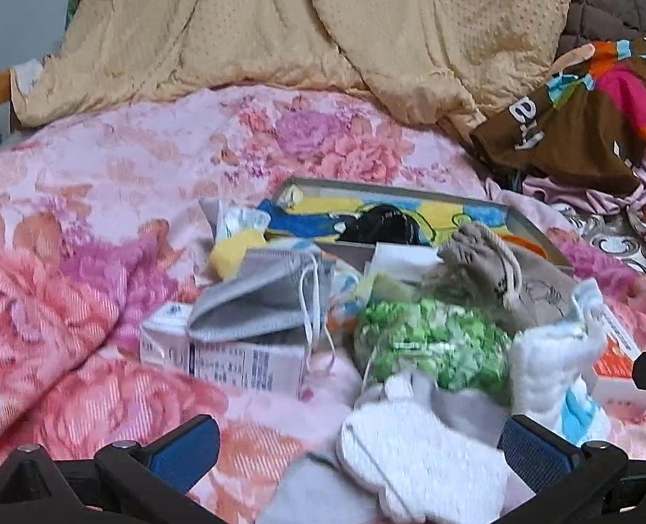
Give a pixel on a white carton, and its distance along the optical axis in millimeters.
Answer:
[233, 360], 270 millimeters

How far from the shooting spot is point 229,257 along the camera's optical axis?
1.207 ft

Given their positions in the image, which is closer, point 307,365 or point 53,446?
point 53,446

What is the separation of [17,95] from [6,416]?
66.5 centimetres

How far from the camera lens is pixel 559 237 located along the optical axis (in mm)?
550

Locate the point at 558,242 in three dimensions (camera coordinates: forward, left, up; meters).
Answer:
(0.545, -0.321, 0.034)

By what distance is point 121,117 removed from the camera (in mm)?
617

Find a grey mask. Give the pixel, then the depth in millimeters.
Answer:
[255, 298], 275 millimeters

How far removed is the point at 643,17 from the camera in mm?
772

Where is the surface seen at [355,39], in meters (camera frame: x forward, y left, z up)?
(0.869, -0.060, 0.486)

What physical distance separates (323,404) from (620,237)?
1.711 feet

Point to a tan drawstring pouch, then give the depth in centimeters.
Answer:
(492, 266), 33.8 centimeters

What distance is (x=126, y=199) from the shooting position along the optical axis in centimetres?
42.7

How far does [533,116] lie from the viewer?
736 millimetres

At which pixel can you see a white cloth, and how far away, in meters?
[421, 466], 0.199 meters

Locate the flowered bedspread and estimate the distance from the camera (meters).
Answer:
[43, 284], 0.269 meters

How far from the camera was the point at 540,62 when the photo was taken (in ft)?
2.55

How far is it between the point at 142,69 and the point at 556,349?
89.1 cm

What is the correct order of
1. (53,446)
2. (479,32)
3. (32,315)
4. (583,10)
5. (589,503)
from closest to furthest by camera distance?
(589,503) < (53,446) < (32,315) < (583,10) < (479,32)

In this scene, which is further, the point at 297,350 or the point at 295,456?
the point at 297,350

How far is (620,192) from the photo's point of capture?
58.6 centimetres

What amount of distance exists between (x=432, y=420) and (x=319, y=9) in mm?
950
